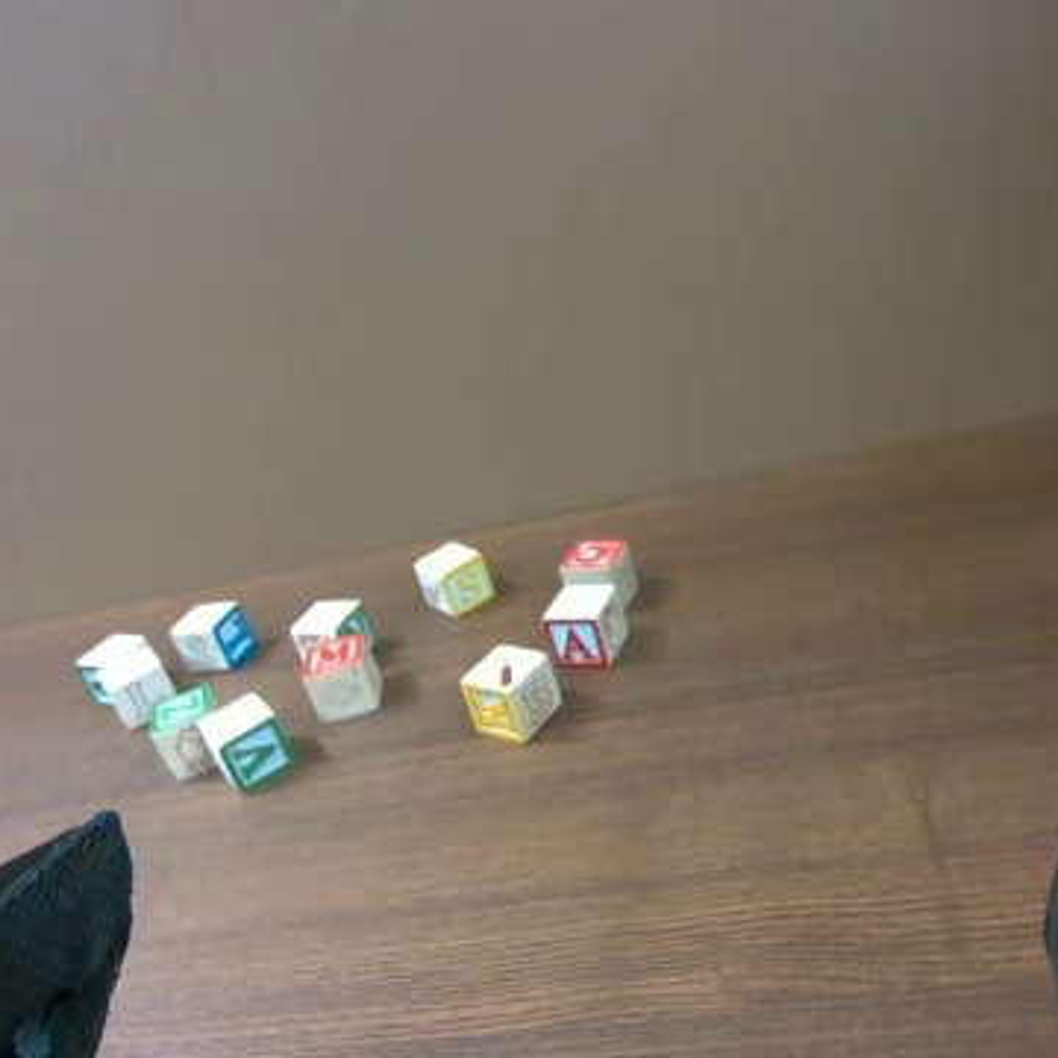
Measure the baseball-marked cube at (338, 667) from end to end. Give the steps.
True size ~ 4.0 cm
Endpoints: (330, 641), (355, 716)
Size in pixels = sqrt((355 - 330)**2 + (716 - 641)**2) = 79 px
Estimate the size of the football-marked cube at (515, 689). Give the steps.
True size ~ 4.6 cm
Endpoints: (478, 728), (546, 659)
Size in pixels = sqrt((546 - 478)**2 + (728 - 659)**2) = 97 px
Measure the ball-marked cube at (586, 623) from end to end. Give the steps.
True size ~ 3.9 cm
Endpoints: (586, 586), (586, 665)
Size in pixels = 665 - 586 = 79 px
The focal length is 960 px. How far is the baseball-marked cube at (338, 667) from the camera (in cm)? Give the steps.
Distance from the camera = focal length * true size / size in pixels = 960 * 4.0 / 79 = 48.6 cm
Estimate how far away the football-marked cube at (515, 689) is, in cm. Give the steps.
Distance from the camera = focal length * true size / size in pixels = 960 * 4.6 / 97 = 45.5 cm
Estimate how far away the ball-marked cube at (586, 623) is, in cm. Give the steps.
Distance from the camera = focal length * true size / size in pixels = 960 * 3.9 / 79 = 47.4 cm
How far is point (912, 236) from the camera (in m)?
0.562
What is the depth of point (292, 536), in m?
0.665
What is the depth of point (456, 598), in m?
0.549
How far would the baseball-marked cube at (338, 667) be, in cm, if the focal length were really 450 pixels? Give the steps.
Distance from the camera = focal length * true size / size in pixels = 450 * 4.0 / 79 = 22.8 cm
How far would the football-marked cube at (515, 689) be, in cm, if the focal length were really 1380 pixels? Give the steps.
Distance from the camera = focal length * true size / size in pixels = 1380 * 4.6 / 97 = 65.4 cm
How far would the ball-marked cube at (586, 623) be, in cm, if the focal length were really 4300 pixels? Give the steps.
Distance from the camera = focal length * true size / size in pixels = 4300 * 3.9 / 79 = 212.3 cm
